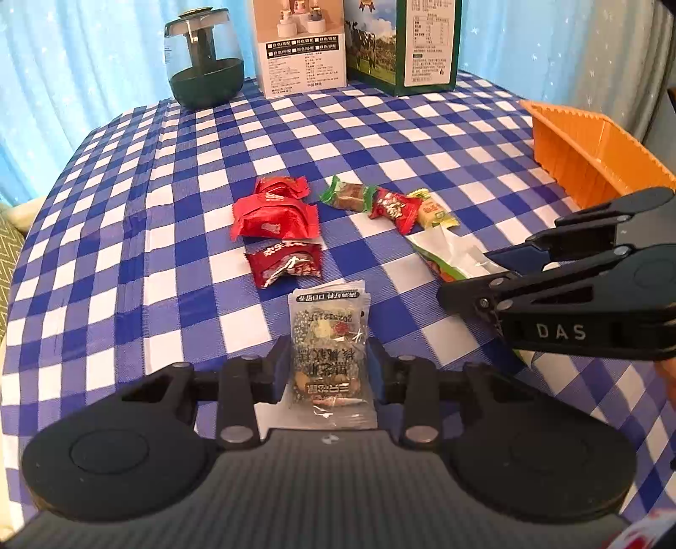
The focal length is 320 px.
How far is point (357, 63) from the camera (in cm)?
45.1
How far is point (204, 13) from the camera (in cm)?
33.1
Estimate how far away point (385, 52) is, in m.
0.38
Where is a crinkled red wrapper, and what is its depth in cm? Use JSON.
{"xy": [264, 214], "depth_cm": 21.8}
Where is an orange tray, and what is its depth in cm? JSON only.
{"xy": [581, 139], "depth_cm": 29.8}
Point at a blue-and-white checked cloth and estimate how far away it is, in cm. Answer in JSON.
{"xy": [132, 279], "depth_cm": 21.1}
